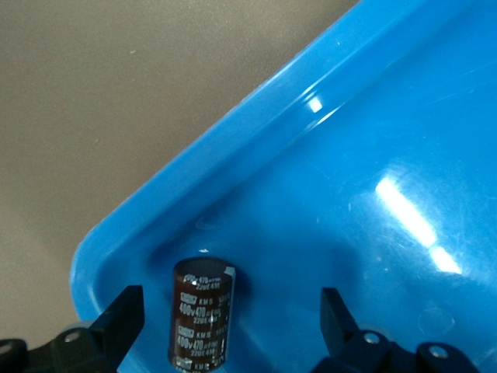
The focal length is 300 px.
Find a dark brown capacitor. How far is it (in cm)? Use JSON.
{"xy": [204, 280], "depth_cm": 12.9}
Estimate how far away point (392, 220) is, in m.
0.141
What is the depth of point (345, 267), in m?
0.147
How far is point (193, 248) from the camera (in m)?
0.156
